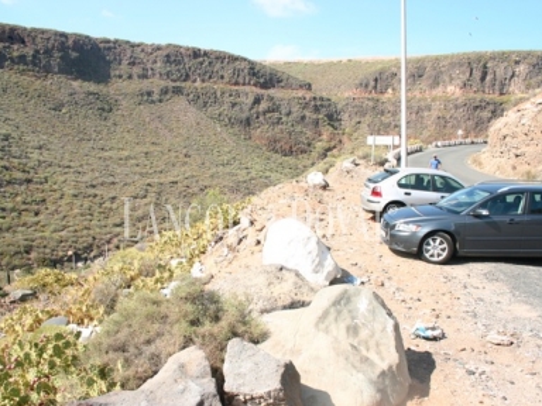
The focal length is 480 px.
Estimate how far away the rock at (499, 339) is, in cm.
607.4
